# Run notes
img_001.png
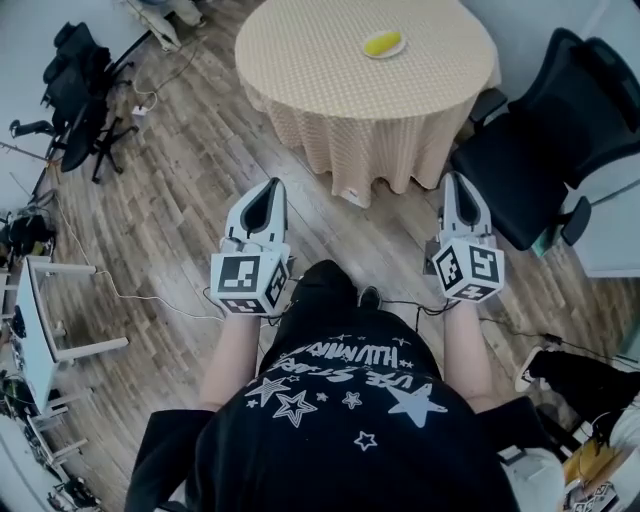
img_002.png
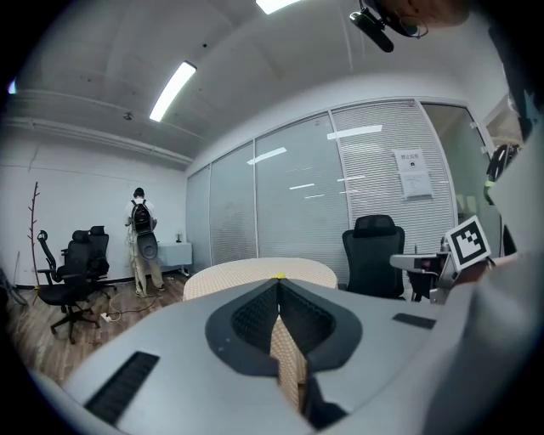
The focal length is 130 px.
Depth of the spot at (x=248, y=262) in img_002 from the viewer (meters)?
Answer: 1.18 m
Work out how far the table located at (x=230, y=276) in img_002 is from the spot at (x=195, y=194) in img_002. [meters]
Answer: 2.33 m
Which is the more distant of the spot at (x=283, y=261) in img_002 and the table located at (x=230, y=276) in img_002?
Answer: The spot at (x=283, y=261) in img_002
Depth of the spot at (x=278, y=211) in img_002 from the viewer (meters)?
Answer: 1.47 m
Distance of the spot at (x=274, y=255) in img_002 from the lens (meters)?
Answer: 1.47 m
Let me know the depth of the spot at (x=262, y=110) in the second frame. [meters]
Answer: 1.67 m
